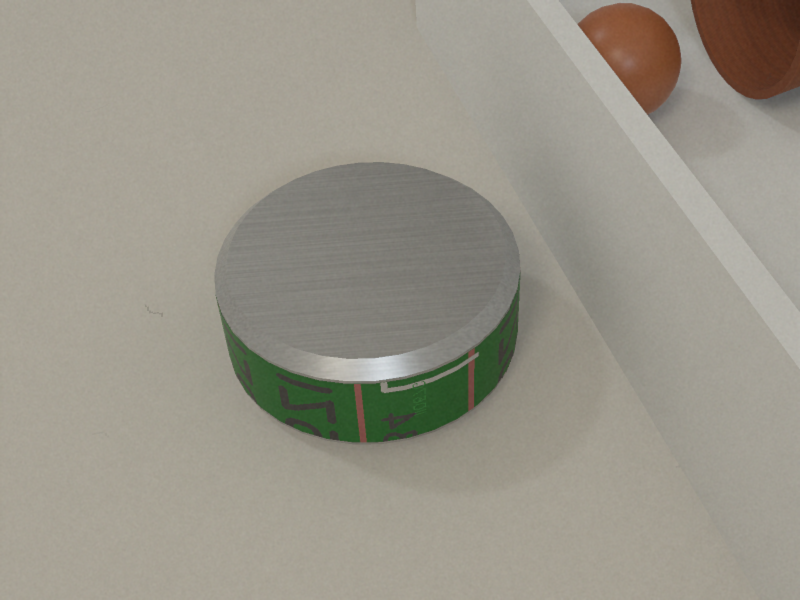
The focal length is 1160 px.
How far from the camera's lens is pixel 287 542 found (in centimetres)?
29.9

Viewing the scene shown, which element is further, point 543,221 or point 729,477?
point 543,221

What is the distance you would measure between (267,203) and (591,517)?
0.13 m

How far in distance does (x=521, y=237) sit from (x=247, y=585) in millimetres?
145

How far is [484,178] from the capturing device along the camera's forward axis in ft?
1.29

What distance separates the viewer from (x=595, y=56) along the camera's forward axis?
1.020 ft

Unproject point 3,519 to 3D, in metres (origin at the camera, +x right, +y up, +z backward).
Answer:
(-0.105, -0.058, -0.307)

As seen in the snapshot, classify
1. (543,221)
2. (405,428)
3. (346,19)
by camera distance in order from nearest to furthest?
(405,428) → (543,221) → (346,19)

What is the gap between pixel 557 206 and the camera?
35.1 centimetres

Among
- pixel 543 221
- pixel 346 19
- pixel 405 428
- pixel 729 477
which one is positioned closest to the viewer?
pixel 729 477

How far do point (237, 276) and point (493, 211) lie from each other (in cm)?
7.5

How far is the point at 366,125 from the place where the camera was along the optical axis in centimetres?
41.5

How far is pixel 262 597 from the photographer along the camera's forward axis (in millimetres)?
288

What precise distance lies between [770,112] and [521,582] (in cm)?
20.5

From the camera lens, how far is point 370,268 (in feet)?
1.04

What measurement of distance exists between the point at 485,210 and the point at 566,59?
1.87 inches

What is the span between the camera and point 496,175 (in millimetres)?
394

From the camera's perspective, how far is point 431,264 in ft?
1.04

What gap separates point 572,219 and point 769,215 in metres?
0.07

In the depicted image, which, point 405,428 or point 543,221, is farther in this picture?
point 543,221

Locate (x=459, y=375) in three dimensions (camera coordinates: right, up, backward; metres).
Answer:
(0.016, -0.020, -0.305)

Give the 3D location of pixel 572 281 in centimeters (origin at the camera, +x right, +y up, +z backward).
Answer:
(5.3, 0.6, -35.5)

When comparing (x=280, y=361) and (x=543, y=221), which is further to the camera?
(x=543, y=221)
